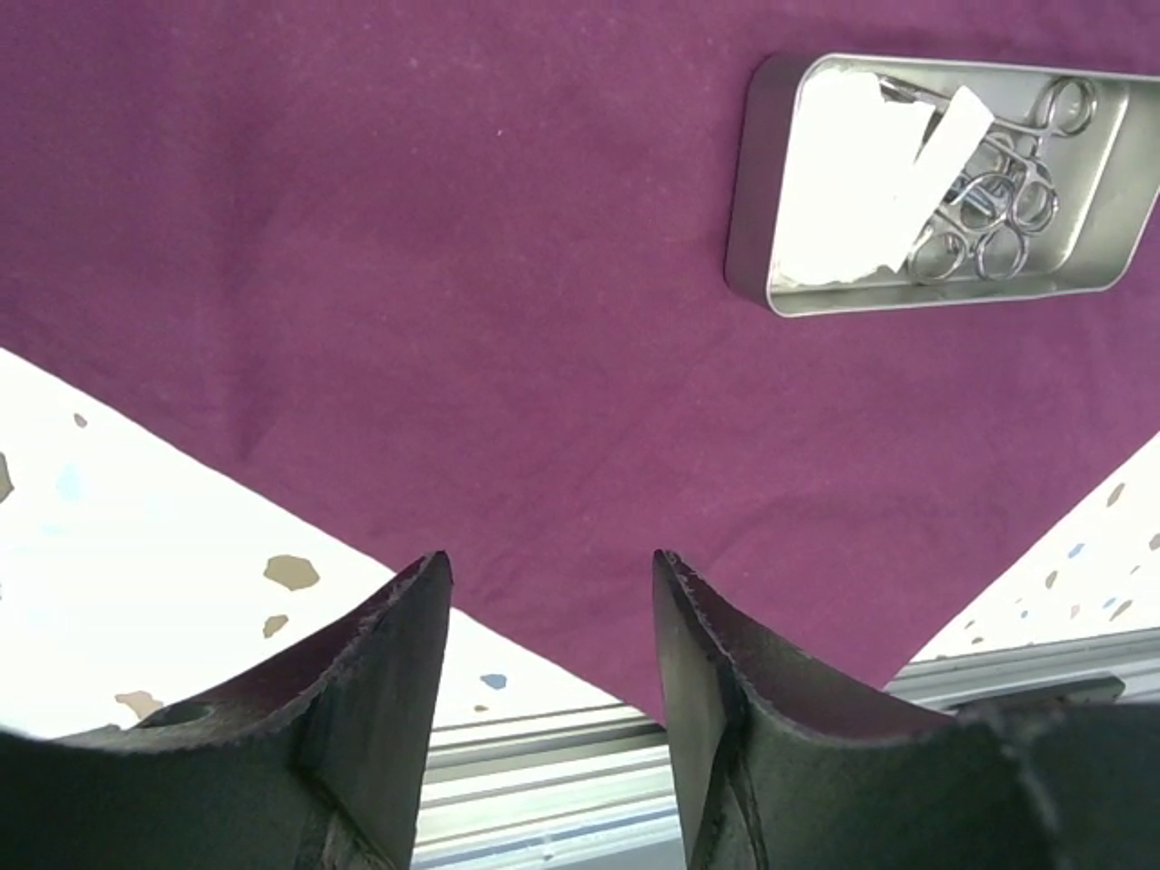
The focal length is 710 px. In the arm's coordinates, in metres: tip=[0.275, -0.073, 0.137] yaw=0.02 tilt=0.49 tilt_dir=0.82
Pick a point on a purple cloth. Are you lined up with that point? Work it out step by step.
Purple cloth: at (385, 252)
Spot straight below the gripper: (443, 354)
Offset right in the image ≈ -0.016 m
Offset up in the image ≈ 0.037 m
Image right, in the arm's axes = (cos(yaw), sin(yaw)) = (cos(0.02), sin(0.02)) = (1.000, 0.020)
Image up, in the arm's axes = (-sin(yaw), cos(yaw)) = (-0.020, 1.000)
Move = offset right × image right + offset up × image up = -0.016 × (1.000, 0.020) + 0.037 × (-0.020, 1.000) = (-0.017, 0.037) m
Goal = tip + move = (0.275, -0.073) + (-0.017, 0.037) = (0.258, -0.036) m
Distance to move = √((-0.017)² + 0.037²) = 0.041 m
Lined up (within 0.02 m)? 0.041 ≥ 0.02, so no
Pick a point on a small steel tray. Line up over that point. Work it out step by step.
Small steel tray: at (1106, 171)
Spot straight below the gripper: (443, 354)
Offset right in the image ≈ 0.313 m
Offset up in the image ≈ 0.050 m
Image right, in the arm's axes = (cos(yaw), sin(yaw)) = (cos(0.02), sin(0.02)) = (1.000, 0.020)
Image up, in the arm's axes = (-sin(yaw), cos(yaw)) = (-0.020, 1.000)
Move = offset right × image right + offset up × image up = 0.313 × (1.000, 0.020) + 0.050 × (-0.020, 1.000) = (0.312, 0.056) m
Goal = tip + move = (0.275, -0.073) + (0.312, 0.056) = (0.587, -0.017) m
Distance to move = √(0.312² + 0.056²) = 0.317 m
Already lined up (within 0.02 m)? 0.317 ≥ 0.02, so no
